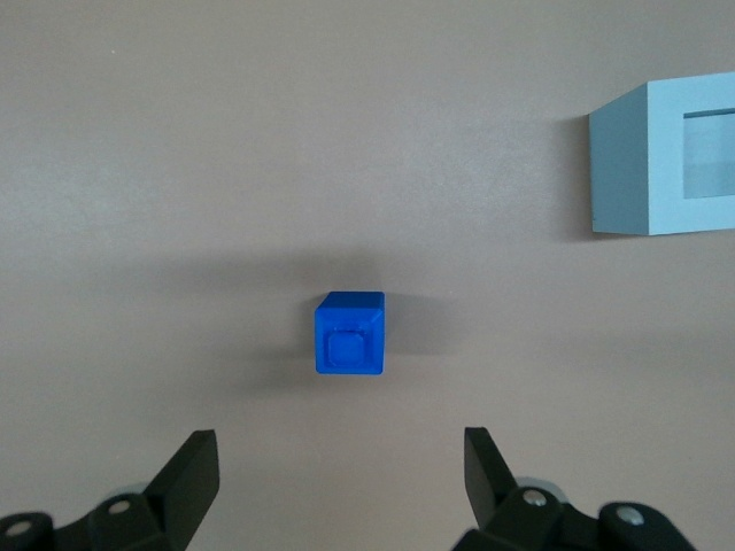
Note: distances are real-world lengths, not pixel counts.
Query: Distance, point x=557, y=292 to point x=719, y=413? No need to be exact.
Result: 17 cm
Query: What's the distance to point x=198, y=370 from the camera position? No need to be exact.
Result: 37 cm
Query: Tell me the distance from the viewpoint to point x=495, y=24. No need to be exact.
Result: 33 cm
Query: So how far away from us is point x=557, y=292 in this picture? No need to be exact.
Result: 35 cm
